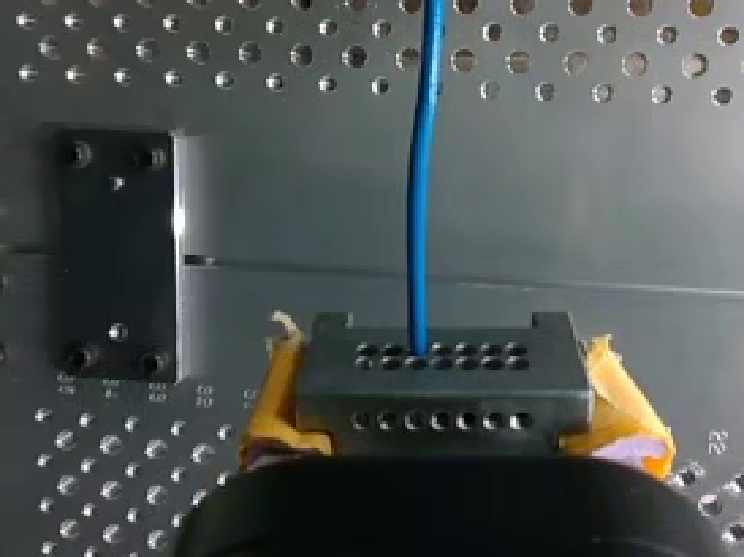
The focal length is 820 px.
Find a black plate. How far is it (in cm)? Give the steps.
Pixel: (123, 248)
Edges: (111, 131), (111, 376)
Size in pixels = 376 - 131 = 245 px
Real size ≈ 9.8 cm
Depth = focal length * real size / size in pixels = 820 * 9.8 / 245 = 32.8 cm
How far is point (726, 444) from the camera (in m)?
0.304
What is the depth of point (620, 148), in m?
0.291
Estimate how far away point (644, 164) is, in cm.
29.1
